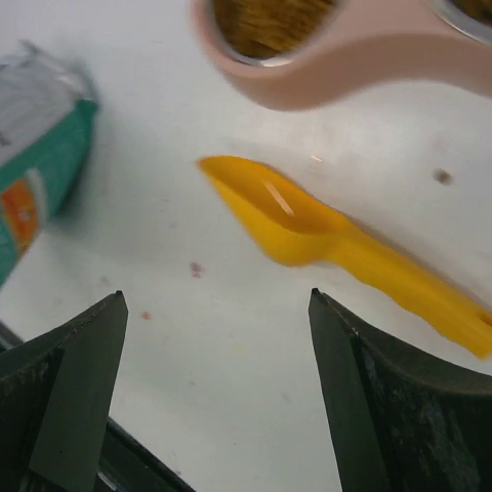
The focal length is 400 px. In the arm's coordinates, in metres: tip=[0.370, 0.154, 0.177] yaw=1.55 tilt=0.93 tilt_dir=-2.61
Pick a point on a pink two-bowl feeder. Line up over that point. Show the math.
Pink two-bowl feeder: at (371, 41)
Where the gripper would land: (345, 256)
Error right in the picture ≈ 0.015 m
Error up in the picture ≈ 0.124 m
Picture right, in the arm's axes = (cos(yaw), sin(yaw)) = (cos(1.55), sin(1.55)) = (0.021, 1.000)
Picture up, in the arm's axes = (-sin(yaw), cos(yaw)) = (-1.000, 0.021)
Move = error right × picture right + error up × picture up = 0.015 × (0.021, 1.000) + 0.124 × (-1.000, 0.021) = (-0.124, 0.018) m
Goal = tip + move = (0.370, 0.154) + (-0.124, 0.018) = (0.246, 0.172) m
Length of the move = √((-0.124)² + 0.018²) = 0.125 m
Lined up before moving (within 0.02 m)? 0.125 ≥ 0.02, so no
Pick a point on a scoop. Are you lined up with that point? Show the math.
Scoop: at (296, 230)
Where the gripper would land: (345, 256)
Error right in the picture ≈ -0.028 m
Error up in the picture ≈ 0.016 m
Picture right, in the arm's axes = (cos(yaw), sin(yaw)) = (cos(1.55), sin(1.55)) = (0.021, 1.000)
Picture up, in the arm's axes = (-sin(yaw), cos(yaw)) = (-1.000, 0.021)
Move = error right × picture right + error up × picture up = -0.028 × (0.021, 1.000) + 0.016 × (-1.000, 0.021) = (-0.017, -0.028) m
Goal = tip + move = (0.370, 0.154) + (-0.017, -0.028) = (0.353, 0.126) m
Length of the move = √((-0.017)² + (-0.028)²) = 0.033 m
Lined up (within 0.02 m)? 0.033 ≥ 0.02, so no
